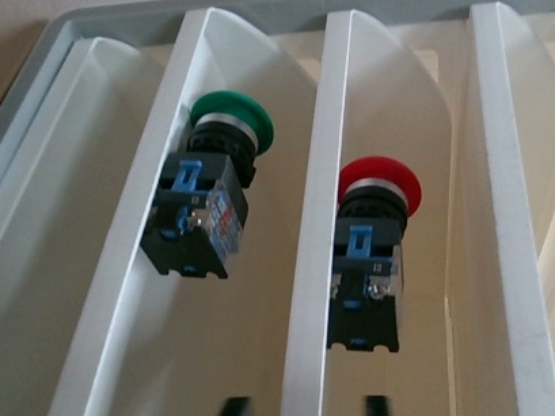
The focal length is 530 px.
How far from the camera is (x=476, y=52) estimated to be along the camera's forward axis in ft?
0.725

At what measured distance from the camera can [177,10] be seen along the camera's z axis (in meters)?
0.275

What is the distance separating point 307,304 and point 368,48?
0.139 metres

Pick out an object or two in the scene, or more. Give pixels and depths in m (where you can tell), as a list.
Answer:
- tray (426, 304)
- red-capped button (377, 186): 0.214 m
- green-capped button (228, 119): 0.229 m

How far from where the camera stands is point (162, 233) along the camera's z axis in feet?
0.652

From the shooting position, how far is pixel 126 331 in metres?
0.190

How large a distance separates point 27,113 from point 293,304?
16.3cm

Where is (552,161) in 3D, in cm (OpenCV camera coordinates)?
(15.1, -2.6, 27.3)

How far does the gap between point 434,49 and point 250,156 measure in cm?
11.1

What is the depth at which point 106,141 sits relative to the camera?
0.900ft

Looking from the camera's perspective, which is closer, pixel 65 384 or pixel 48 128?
pixel 65 384

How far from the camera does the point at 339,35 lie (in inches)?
9.57

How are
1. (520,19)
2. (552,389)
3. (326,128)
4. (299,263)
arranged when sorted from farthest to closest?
(520,19) > (326,128) > (299,263) > (552,389)

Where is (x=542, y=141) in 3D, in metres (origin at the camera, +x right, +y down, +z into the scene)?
(0.141, -0.036, 0.266)

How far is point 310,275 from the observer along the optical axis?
0.594 feet

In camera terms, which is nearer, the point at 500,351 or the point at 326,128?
the point at 500,351

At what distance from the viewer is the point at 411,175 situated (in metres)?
0.221

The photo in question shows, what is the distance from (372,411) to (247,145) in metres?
0.126
